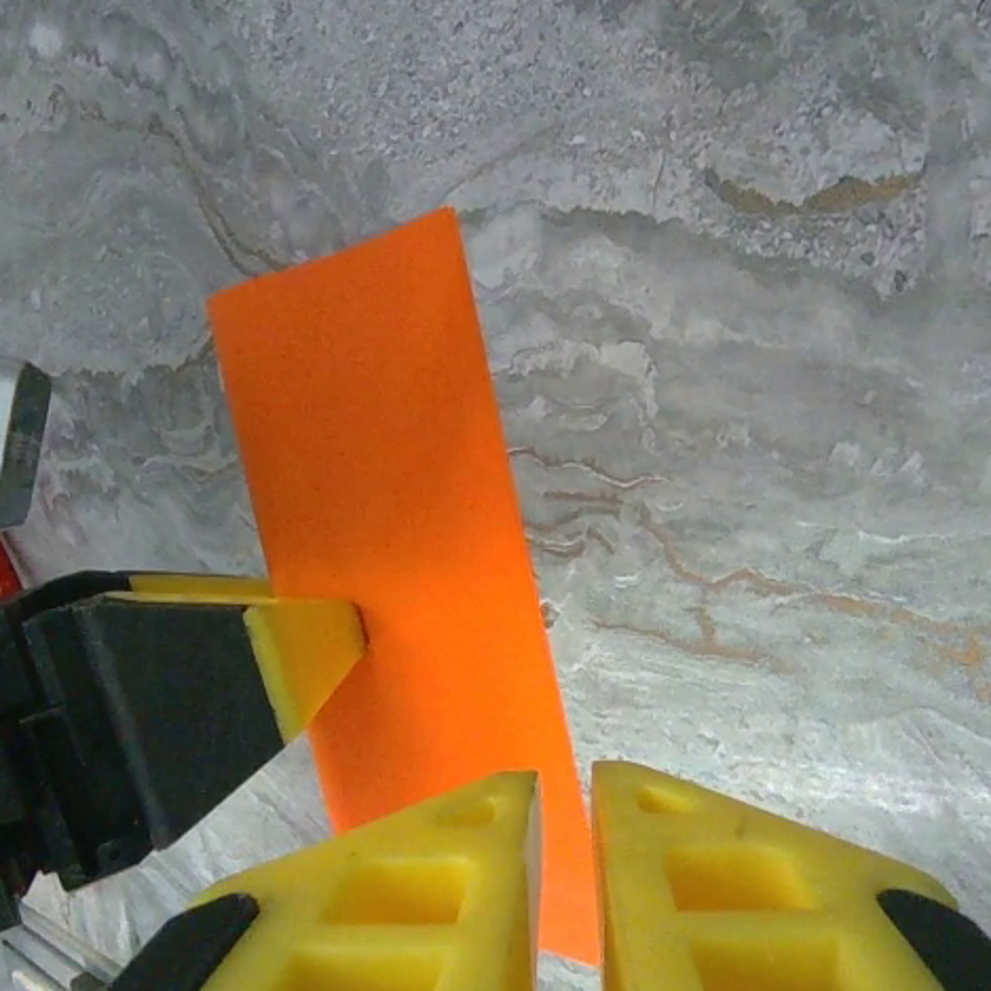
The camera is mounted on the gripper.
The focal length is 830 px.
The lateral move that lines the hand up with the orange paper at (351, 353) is 2.2 in left.
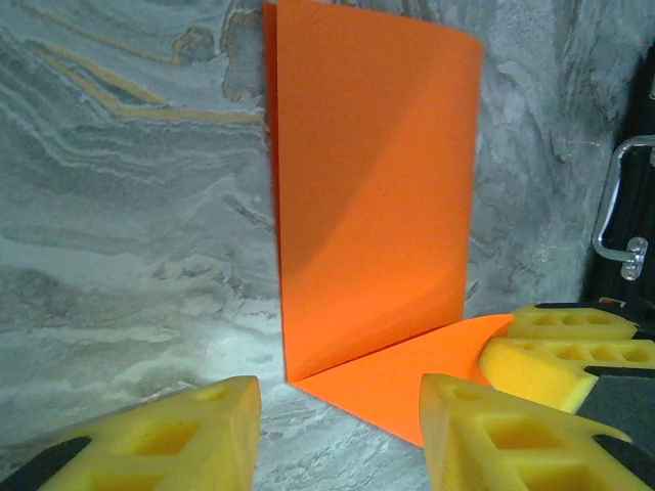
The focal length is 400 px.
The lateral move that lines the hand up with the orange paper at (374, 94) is 0.4 in right.
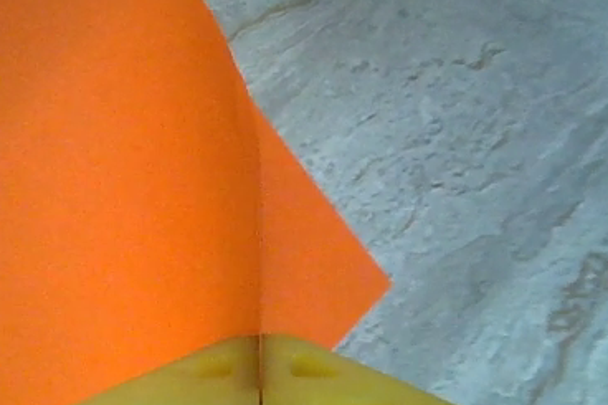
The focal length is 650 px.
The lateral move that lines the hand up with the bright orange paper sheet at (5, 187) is 1.9 in left.
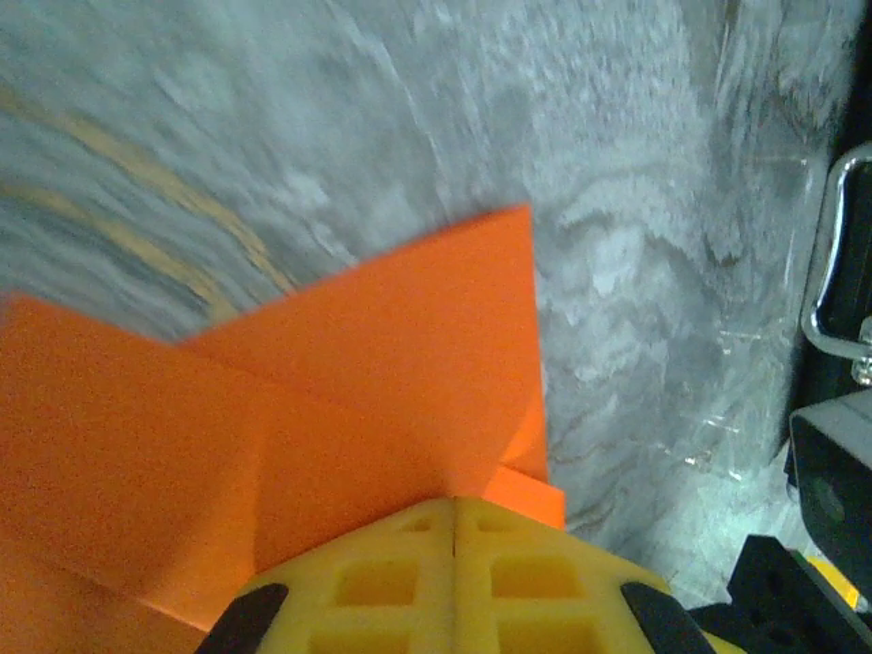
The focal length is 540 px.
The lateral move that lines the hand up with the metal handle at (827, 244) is 7.6 in right.
